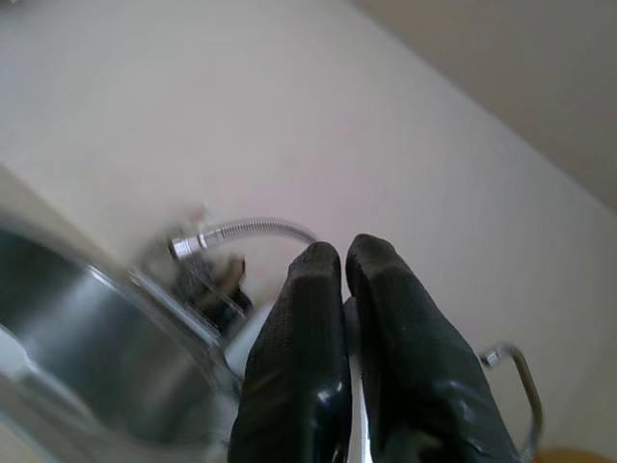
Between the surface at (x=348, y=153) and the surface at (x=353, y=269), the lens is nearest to the surface at (x=353, y=269).
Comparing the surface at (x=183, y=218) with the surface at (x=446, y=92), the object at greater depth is the surface at (x=446, y=92).
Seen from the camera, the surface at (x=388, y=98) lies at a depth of 34.0 in.
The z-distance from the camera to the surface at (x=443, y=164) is 33.6 in.
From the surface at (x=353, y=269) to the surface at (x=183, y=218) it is 27.8 in.
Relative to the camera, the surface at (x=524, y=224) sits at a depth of 33.6 in.
